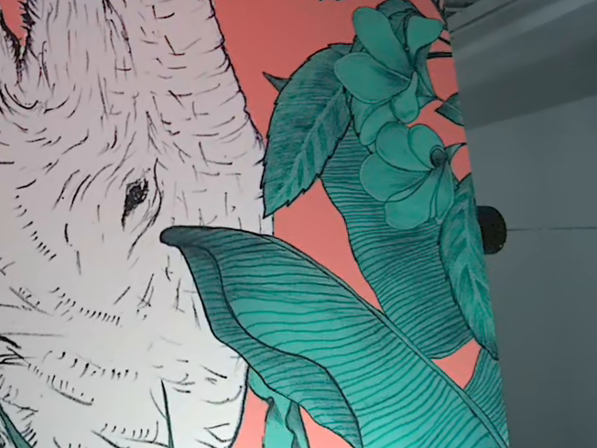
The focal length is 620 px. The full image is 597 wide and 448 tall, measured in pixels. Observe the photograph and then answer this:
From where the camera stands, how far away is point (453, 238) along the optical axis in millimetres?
932

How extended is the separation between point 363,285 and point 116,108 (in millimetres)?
374

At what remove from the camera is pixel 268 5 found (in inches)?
33.37

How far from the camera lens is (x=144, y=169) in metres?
0.74

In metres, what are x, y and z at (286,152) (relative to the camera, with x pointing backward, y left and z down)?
(-0.834, 0.022, -0.088)

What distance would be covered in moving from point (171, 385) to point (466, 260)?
0.42 metres

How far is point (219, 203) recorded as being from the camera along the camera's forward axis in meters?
0.78

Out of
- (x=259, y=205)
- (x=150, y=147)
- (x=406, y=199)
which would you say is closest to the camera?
(x=150, y=147)

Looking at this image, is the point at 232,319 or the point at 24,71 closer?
the point at 24,71

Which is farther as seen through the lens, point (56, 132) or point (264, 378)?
point (264, 378)

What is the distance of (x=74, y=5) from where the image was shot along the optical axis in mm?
719

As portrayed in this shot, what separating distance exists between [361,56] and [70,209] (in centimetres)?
44.8

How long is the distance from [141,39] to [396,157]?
1.212 ft

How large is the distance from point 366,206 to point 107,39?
39.1 centimetres

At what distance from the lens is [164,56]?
0.77 meters

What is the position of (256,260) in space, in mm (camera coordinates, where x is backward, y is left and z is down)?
(-797, 57, 41)

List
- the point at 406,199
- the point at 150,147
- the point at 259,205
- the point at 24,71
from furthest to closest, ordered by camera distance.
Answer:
the point at 406,199 → the point at 259,205 → the point at 150,147 → the point at 24,71

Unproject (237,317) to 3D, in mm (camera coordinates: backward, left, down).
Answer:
(-778, 79, 104)

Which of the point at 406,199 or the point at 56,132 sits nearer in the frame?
the point at 56,132

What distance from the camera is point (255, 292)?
792 mm

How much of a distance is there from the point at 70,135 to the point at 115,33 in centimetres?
14.0

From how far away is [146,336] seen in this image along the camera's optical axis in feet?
2.37

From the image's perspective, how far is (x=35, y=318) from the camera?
0.66m
